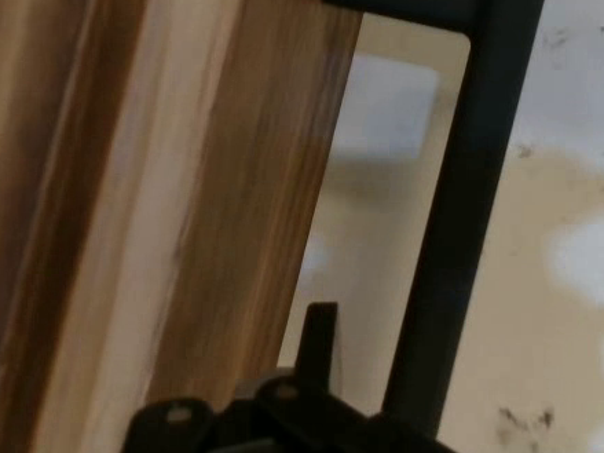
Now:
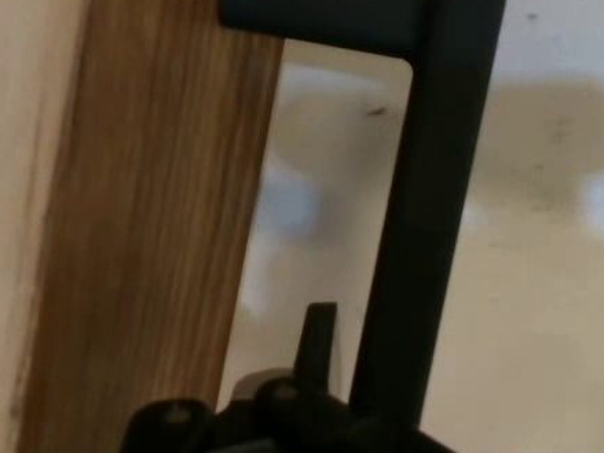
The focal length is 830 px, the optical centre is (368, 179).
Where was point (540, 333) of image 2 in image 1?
[601, 298]
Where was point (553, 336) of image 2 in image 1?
out of view
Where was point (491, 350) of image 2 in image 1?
[558, 311]
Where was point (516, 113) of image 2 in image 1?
[586, 109]
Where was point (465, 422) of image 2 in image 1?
[533, 373]
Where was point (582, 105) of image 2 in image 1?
out of view
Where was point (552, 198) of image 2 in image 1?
out of view
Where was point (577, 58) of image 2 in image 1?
out of view
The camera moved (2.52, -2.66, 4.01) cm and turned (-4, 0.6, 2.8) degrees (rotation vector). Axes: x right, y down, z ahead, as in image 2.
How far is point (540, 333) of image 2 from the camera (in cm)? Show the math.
In image 1: (601, 298)
Lens distortion: small
Corrected for the turn = (601, 298) rotated by (4, -0.6, -2.8) degrees = (594, 228)
Shift in y = 228 − 333 = -105 px
Pixels from centre = 228 − 179 = 49 px
Depth = (focal length × move down − pixels from centre × move ahead) / shift = (830 × (-2.66) − 49 × 4.01) / (-105) = (-2207.8 − 196.49) / (-105) = -2404.29 / (-105) = 22.9 cm
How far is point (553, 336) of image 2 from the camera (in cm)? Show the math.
In image 1: out of view, so can't triangulate
Estimated depth ≈ 22.6 cm
